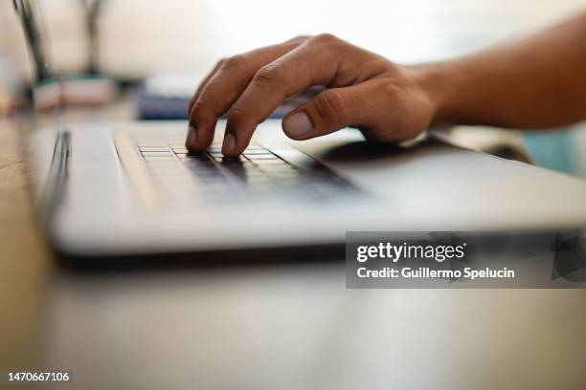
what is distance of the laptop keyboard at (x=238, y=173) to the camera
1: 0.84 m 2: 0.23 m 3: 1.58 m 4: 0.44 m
4
